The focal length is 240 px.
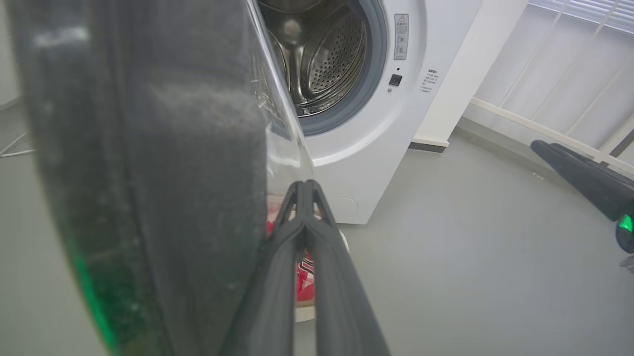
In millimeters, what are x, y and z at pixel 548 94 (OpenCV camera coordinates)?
(1432, -473, 1415)

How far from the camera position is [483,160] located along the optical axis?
1.41 metres

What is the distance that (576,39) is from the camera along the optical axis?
4.026 ft

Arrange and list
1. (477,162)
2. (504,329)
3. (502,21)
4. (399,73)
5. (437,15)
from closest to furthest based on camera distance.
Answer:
(437,15)
(399,73)
(504,329)
(502,21)
(477,162)

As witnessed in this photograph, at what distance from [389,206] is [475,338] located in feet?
1.50

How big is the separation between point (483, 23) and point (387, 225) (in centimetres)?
93.1

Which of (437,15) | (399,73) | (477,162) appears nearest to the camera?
(437,15)

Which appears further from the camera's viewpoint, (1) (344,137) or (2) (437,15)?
(1) (344,137)

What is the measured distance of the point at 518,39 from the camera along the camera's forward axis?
1.41 meters

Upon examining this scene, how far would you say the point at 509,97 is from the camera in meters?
1.56

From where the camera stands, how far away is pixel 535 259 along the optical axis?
849 millimetres

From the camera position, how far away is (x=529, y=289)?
2.429 feet

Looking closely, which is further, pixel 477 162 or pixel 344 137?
pixel 477 162

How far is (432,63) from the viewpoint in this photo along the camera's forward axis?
475mm

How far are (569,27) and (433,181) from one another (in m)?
1.20

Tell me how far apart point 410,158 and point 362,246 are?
68.5 centimetres

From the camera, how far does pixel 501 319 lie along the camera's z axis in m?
0.64

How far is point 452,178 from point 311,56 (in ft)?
2.89

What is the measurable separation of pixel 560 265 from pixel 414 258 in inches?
24.19

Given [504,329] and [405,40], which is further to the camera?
[504,329]

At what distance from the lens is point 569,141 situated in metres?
1.39

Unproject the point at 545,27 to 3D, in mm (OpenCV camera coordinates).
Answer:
(1324, -824, 1304)

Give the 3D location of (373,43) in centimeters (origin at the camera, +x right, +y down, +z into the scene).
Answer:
(11.3, -24.5, 46.2)
